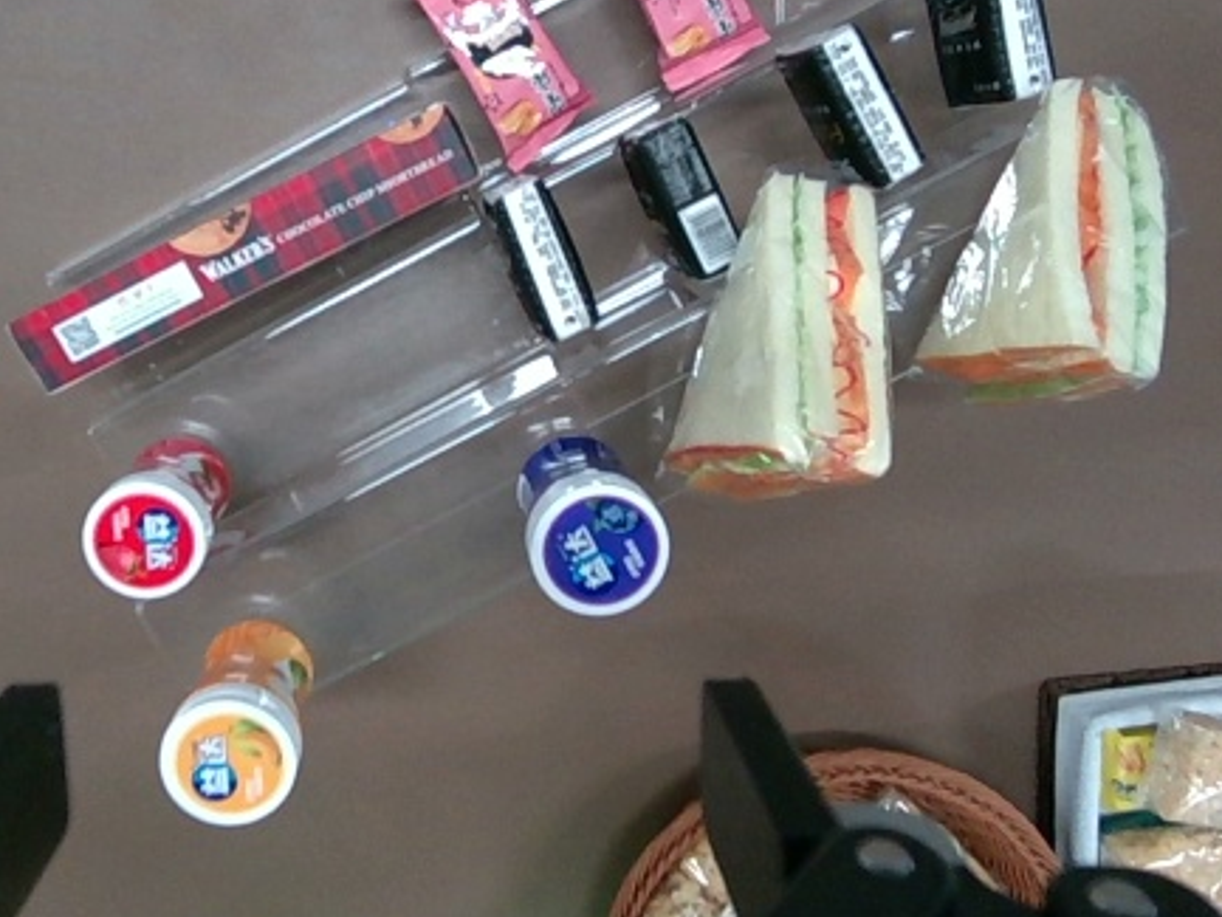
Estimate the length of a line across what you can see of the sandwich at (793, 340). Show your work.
Physical size ≈ 7.4 cm
Endpoints: (705, 326), (886, 356)
Size in the image = √((886 - 705)² + (356 - 326)²) = 183 px
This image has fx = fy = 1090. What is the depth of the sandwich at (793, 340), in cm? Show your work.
Depth = focal length · physical size / size in the image = 1090 · 7.4 / 183 = 44.1 cm
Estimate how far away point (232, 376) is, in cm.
63.1
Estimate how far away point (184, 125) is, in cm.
61.8
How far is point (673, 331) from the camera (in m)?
0.63
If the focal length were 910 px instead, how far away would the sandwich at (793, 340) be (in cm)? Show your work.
Depth = focal length · physical size / size in the image = 910 · 7.4 / 183 = 36.8 cm
